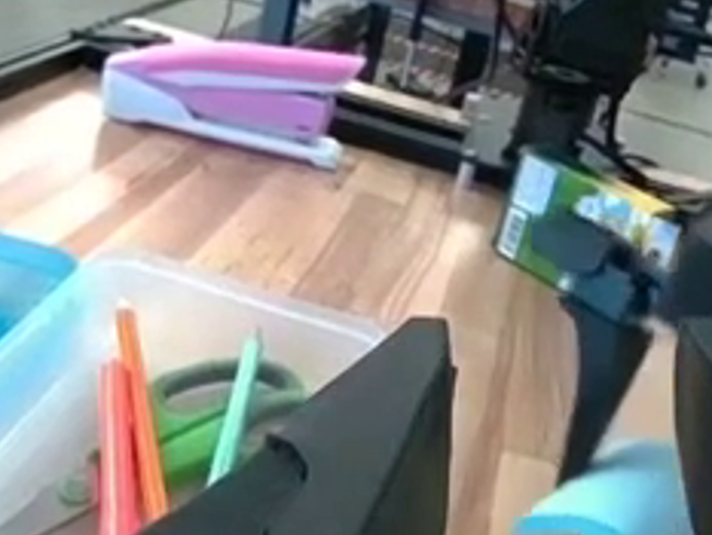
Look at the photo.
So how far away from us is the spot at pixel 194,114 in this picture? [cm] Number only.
69.9

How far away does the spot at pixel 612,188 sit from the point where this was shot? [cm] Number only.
56.9

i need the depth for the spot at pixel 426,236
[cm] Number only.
62.3

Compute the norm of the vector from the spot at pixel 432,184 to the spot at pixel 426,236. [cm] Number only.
9.5

